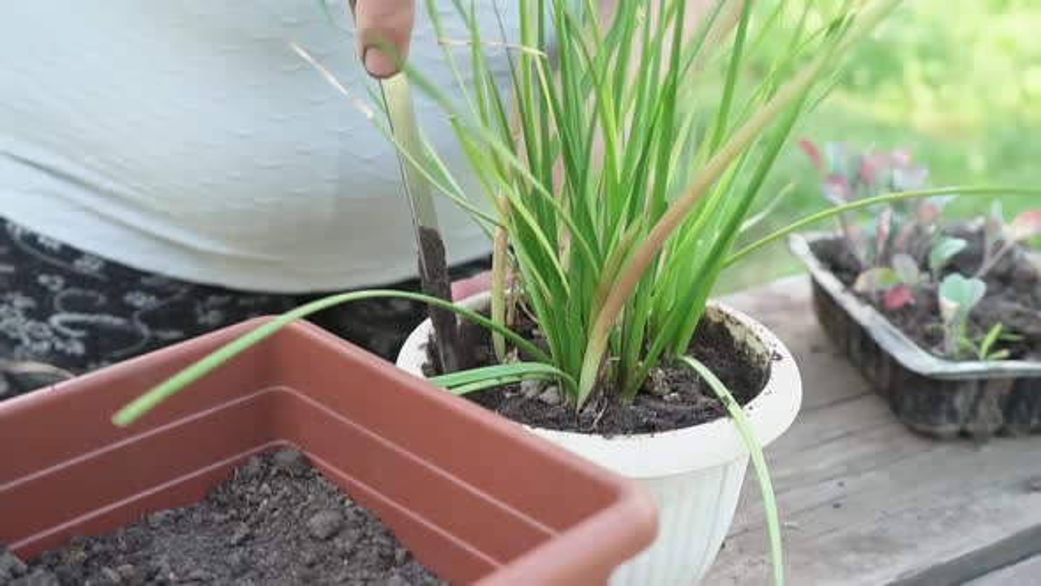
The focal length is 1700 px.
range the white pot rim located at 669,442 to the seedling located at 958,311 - 38.2 cm
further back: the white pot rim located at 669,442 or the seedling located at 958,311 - the seedling
